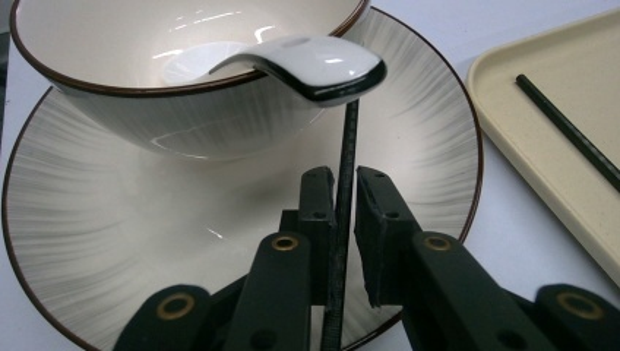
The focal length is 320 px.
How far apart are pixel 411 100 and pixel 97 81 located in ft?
0.43

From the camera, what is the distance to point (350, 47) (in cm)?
6.1

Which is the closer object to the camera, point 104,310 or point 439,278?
point 439,278

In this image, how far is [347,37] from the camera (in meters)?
0.09

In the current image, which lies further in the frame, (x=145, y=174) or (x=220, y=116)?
(x=145, y=174)

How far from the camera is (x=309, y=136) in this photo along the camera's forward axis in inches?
5.92

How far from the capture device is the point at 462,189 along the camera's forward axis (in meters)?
0.11

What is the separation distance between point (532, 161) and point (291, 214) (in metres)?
0.12

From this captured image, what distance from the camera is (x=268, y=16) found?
15.0cm

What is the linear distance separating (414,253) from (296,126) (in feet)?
0.19

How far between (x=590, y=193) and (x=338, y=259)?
0.421 ft

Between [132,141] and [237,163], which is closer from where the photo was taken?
[132,141]

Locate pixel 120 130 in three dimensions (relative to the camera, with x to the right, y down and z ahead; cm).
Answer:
(-5.7, -1.4, 9.5)

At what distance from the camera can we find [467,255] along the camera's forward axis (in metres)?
0.06

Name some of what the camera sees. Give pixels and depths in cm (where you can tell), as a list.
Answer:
- bowl (145, 88)
- plate (88, 220): 12.5 cm

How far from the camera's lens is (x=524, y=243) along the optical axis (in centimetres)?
13.0

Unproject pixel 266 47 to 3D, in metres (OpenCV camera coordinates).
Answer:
(-0.010, -0.028, 0.070)

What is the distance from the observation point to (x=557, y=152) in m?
0.15
